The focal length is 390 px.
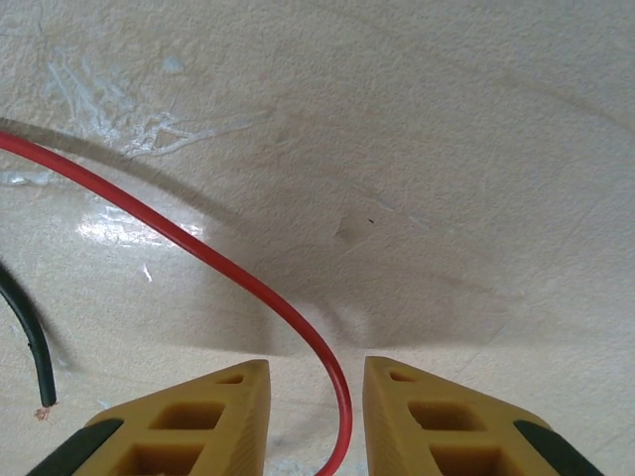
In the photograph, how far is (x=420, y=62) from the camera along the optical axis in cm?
7.2

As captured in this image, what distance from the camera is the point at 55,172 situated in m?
0.08

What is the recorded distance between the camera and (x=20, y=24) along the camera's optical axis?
69mm

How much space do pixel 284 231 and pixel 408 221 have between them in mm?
27

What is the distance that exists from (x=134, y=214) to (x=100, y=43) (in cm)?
3.2

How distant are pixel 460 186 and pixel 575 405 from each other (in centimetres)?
8.0

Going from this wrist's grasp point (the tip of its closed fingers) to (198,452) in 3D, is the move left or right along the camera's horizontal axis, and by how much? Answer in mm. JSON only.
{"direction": "left", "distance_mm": 18}

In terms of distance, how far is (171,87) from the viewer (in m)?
0.07

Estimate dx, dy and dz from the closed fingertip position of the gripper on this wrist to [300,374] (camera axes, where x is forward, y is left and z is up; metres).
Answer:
(0.013, 0.005, -0.004)

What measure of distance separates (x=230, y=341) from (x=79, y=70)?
0.226 feet

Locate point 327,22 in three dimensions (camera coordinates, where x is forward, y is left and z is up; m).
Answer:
(0.069, -0.002, 0.038)

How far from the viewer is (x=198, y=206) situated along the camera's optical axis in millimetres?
85

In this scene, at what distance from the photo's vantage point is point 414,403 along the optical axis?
72 mm

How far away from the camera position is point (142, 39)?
0.230ft

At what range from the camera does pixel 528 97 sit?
0.07m

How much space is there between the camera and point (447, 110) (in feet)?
0.25

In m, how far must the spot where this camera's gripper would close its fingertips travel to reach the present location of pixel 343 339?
0.01

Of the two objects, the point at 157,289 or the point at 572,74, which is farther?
the point at 157,289

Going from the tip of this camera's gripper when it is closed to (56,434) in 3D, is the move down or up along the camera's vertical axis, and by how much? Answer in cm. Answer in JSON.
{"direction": "down", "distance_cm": 2.7}

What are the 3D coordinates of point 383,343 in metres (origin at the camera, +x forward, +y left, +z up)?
(0.101, -0.018, -0.028)

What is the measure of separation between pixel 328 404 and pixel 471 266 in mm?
56

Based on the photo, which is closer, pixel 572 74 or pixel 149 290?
pixel 572 74

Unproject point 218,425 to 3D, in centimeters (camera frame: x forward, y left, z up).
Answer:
(6.4, 1.6, -3.1)

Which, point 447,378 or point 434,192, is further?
point 447,378

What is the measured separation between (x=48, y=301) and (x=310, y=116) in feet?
0.26
